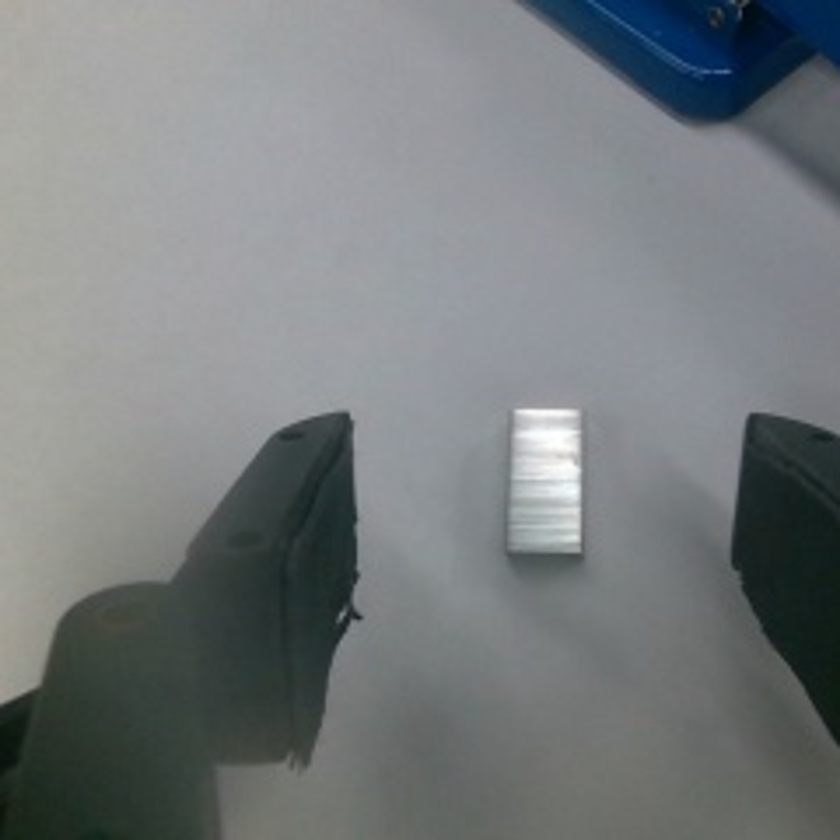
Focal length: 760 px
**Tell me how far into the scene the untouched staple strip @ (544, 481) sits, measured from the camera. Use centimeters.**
Roughly 12.5 centimeters

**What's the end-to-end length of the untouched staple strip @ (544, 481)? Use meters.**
Roughly 0.024 meters

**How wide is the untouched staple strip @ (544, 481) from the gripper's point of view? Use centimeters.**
Roughly 1.2 centimeters

